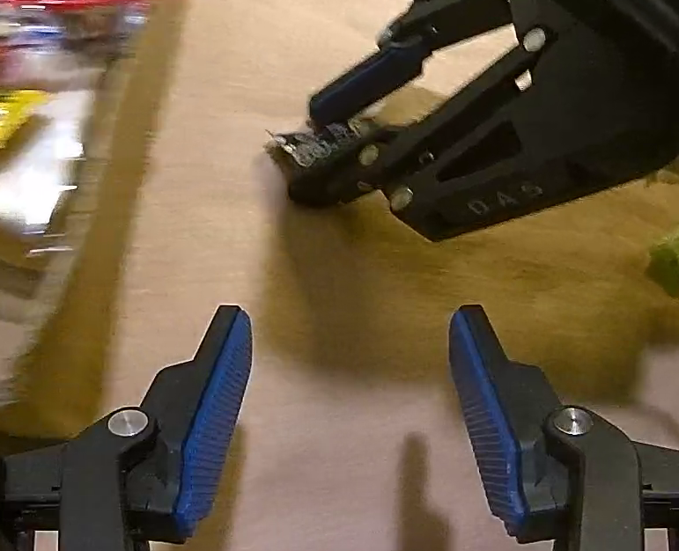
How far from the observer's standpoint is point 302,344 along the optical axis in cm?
17.7

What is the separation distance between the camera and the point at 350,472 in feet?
0.528

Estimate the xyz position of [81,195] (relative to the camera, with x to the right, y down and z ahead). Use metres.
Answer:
(-0.062, -0.017, 0.119)

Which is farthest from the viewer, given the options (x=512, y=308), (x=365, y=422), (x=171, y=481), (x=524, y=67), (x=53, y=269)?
(x=512, y=308)

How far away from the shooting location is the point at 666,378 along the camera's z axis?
0.192 meters

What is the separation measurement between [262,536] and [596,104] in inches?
5.73

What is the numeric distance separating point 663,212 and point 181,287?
0.728 ft

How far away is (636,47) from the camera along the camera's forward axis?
0.090 meters

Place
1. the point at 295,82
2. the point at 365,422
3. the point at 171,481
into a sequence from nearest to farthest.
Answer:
the point at 171,481, the point at 365,422, the point at 295,82

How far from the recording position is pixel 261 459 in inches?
6.22

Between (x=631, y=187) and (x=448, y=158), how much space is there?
15.1 cm

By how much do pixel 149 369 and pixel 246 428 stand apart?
3.5cm

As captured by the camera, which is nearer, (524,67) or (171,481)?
(171,481)

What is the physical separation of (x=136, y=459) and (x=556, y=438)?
0.207 feet

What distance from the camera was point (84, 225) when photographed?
11.9 centimetres

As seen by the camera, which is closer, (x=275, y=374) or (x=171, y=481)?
(x=171, y=481)

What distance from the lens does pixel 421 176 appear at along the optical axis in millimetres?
148

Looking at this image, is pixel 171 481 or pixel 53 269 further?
pixel 53 269

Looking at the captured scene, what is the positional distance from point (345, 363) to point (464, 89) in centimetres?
9.3

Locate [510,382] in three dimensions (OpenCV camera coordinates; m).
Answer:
(0.030, 0.020, 0.093)

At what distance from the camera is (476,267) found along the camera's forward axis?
202mm

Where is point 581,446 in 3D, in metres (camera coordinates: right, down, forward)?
(0.036, 0.027, 0.073)

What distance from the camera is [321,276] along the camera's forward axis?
190mm
